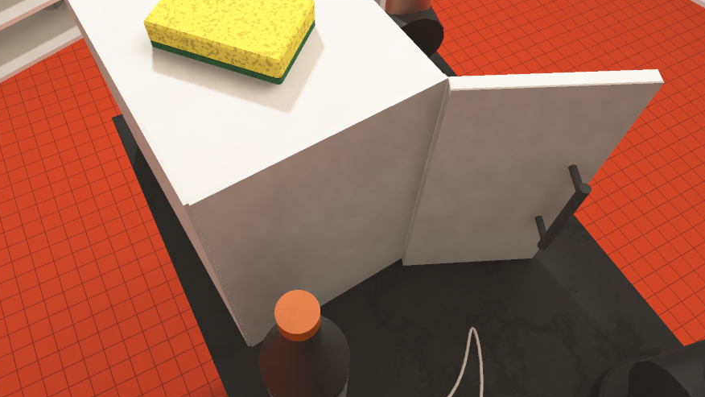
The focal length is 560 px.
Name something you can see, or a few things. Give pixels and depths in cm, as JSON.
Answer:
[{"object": "sponge", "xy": [234, 31], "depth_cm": 41.1}, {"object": "bottle", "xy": [304, 353], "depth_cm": 40.0}]

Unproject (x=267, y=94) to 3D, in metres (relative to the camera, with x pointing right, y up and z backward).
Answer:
(-0.063, 0.077, -0.415)

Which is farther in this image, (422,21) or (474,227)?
(422,21)

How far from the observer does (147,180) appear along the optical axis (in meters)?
0.76

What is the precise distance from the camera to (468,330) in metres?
0.67

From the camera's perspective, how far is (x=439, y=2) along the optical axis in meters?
1.86

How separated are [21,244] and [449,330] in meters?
1.17

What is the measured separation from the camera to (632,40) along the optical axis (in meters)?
1.80

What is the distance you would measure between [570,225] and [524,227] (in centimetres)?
14.6

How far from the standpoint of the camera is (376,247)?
633mm

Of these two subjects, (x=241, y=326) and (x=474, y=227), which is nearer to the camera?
(x=241, y=326)

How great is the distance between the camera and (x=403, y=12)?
0.74 m

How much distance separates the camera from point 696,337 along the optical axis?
1.31 meters

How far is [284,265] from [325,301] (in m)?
0.17

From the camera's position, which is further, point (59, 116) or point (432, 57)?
point (59, 116)

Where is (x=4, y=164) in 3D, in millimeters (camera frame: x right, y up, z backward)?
(-929, 90, -1487)

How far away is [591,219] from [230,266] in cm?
123.2

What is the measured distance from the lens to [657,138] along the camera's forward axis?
1602 mm
